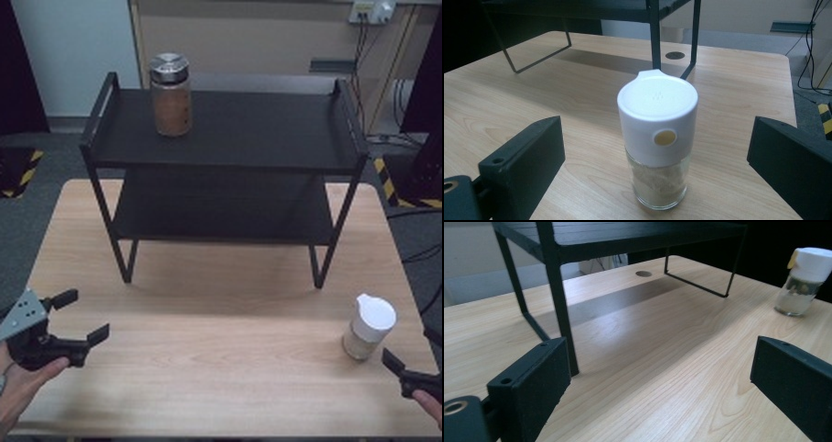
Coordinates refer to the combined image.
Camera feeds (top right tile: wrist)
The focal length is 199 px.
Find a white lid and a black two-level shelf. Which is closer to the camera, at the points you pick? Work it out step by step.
White lid: at (657, 141), depth ~ 15.3 cm
Black two-level shelf: at (655, 27), depth ~ 27.0 cm
Compare the depths: 15.3 < 27.0
Closer: white lid
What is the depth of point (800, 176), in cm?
7.0
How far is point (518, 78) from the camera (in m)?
0.517
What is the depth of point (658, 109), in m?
0.151
